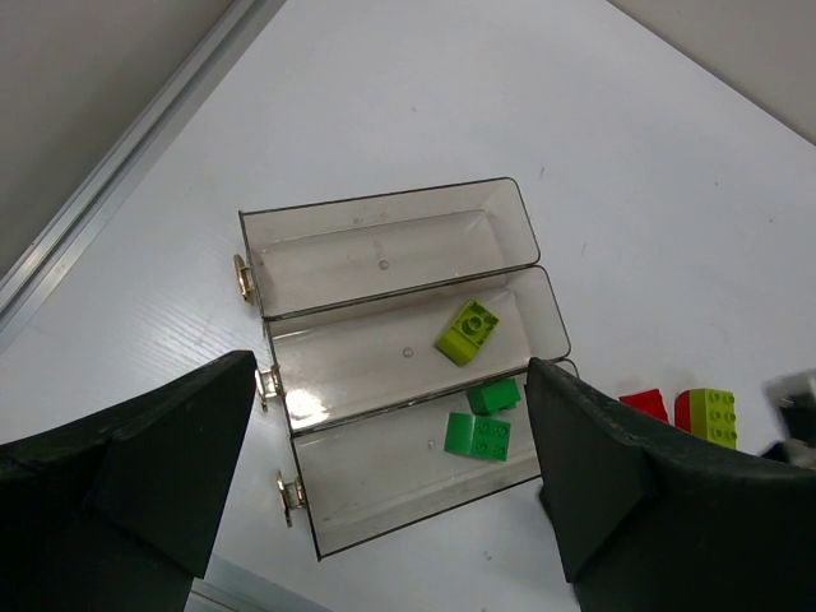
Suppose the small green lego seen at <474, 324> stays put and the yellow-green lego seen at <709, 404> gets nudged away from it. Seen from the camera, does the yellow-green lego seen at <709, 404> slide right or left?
right
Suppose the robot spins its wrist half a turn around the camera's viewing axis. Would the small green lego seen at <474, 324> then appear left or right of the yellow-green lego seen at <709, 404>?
right
